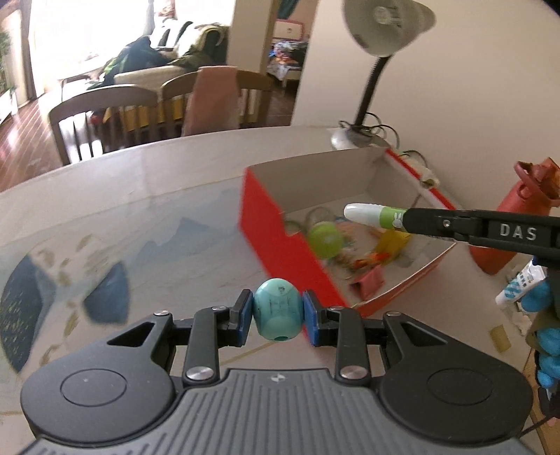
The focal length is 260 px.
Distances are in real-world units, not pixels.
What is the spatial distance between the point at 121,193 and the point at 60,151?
671mm

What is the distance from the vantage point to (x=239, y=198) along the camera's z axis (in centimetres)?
42.9

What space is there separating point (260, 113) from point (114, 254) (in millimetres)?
902

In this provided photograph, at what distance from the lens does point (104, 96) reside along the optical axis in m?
0.673

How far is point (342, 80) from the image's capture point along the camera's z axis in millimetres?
853

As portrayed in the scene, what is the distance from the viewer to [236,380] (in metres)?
0.058

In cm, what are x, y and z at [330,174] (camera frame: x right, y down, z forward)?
(8.5, -9.2, 40.5)

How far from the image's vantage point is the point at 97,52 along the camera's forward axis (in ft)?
8.173

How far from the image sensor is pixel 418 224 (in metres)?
0.170

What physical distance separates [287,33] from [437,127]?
16.098 ft

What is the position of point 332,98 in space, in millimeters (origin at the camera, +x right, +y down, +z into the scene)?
(218, -534, 935)

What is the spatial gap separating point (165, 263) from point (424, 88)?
78.4 cm

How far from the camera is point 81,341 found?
22.6 centimetres

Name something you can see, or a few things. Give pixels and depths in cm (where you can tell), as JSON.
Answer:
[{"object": "painted mat", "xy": [105, 273], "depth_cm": 29.3}, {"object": "turquoise egg-shaped toy", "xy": [278, 313], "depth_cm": 12.1}, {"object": "desk lamp", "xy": [382, 39], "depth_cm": 33.8}, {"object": "red bottle", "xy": [518, 197]}, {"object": "green ball", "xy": [326, 238], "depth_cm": 31.4}, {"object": "red box", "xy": [280, 245], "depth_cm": 28.3}]

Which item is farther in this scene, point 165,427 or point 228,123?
point 228,123

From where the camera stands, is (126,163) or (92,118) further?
(92,118)

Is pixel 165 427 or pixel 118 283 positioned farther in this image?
pixel 118 283

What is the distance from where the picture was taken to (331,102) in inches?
37.17
